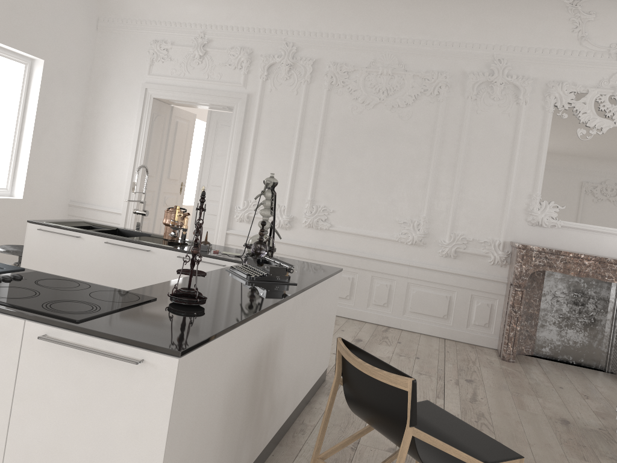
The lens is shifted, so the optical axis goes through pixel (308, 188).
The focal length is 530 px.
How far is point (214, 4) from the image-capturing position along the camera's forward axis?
698cm

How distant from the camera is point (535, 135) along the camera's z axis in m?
6.06

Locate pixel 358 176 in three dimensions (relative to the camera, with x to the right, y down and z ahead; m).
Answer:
(0.62, -0.15, 6.55)

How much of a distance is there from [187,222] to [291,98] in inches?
120

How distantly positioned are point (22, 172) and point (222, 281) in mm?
5009

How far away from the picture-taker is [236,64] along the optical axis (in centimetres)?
700

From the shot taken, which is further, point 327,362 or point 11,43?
point 11,43

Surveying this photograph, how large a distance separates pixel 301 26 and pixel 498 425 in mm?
5015

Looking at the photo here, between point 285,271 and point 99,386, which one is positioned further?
point 285,271

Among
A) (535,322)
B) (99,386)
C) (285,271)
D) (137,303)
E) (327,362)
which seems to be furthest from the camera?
(535,322)

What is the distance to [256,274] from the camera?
3212mm

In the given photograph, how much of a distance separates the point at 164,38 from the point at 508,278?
539cm

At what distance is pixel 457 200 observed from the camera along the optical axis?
6.23 meters

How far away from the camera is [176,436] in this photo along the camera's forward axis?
1.70m

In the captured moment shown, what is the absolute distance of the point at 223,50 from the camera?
7.05m

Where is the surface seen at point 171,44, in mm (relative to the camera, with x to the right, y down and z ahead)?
(-1863, -1956, 7240)

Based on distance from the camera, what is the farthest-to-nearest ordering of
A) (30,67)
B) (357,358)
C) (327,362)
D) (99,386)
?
(30,67)
(327,362)
(357,358)
(99,386)

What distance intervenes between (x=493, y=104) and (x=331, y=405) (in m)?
4.64

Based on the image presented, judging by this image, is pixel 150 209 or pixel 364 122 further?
pixel 150 209

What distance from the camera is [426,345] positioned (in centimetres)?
574

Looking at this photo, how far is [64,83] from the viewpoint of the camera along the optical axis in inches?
280

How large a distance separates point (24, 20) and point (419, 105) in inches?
189

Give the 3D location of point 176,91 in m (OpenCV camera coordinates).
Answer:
(-1.78, -1.31, 7.20)
